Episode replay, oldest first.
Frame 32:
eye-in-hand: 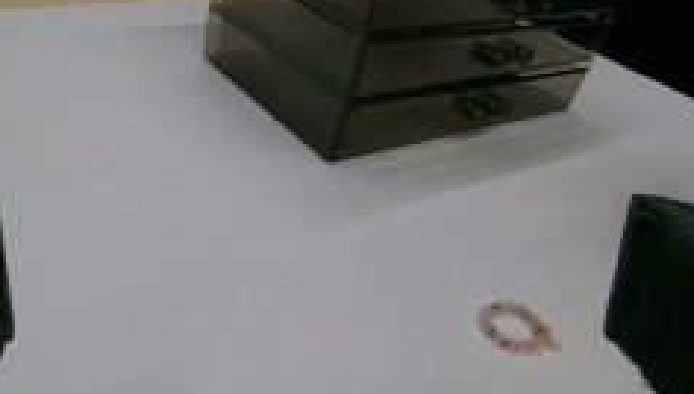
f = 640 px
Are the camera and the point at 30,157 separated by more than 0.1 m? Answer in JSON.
{"estimate": true}
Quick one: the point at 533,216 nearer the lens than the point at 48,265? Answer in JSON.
{"estimate": false}
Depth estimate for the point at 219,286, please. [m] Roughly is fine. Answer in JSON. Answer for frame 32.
{"estimate_m": 0.24}
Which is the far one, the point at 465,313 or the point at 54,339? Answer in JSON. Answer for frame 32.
{"estimate": "point at 465,313"}
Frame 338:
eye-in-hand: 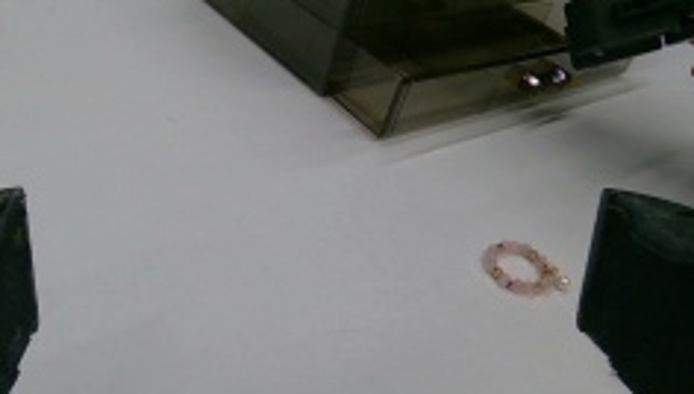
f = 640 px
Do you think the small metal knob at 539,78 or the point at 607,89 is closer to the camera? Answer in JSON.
{"estimate": "small metal knob at 539,78"}
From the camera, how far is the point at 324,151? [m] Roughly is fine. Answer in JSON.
{"estimate_m": 0.28}
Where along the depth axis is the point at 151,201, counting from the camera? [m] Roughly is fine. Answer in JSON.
{"estimate_m": 0.23}
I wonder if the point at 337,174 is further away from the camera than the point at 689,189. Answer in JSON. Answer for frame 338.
{"estimate": false}
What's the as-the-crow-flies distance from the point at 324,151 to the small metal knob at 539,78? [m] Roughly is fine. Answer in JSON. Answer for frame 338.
{"estimate_m": 0.15}
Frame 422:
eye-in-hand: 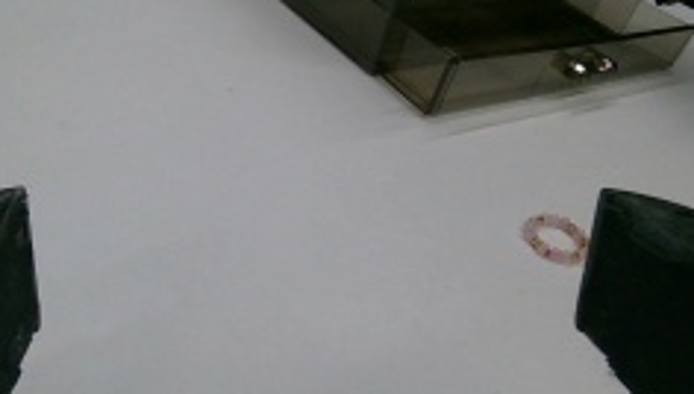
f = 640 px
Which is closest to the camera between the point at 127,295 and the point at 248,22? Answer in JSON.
{"estimate": "point at 127,295"}
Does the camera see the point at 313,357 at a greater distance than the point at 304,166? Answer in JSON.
{"estimate": false}
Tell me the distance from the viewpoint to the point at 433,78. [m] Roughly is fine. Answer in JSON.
{"estimate_m": 0.31}
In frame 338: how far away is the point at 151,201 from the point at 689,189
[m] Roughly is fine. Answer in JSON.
{"estimate_m": 0.27}
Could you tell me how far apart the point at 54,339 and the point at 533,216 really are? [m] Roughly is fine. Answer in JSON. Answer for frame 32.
{"estimate_m": 0.25}
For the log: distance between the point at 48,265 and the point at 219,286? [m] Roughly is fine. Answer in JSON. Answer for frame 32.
{"estimate_m": 0.06}
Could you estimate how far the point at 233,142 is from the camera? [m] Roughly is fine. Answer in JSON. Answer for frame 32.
{"estimate_m": 0.33}
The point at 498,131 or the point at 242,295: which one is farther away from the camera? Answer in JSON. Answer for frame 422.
{"estimate": "point at 498,131"}
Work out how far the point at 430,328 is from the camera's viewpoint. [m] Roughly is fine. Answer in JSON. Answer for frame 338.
{"estimate_m": 0.22}
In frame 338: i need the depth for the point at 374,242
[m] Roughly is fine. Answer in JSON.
{"estimate_m": 0.24}
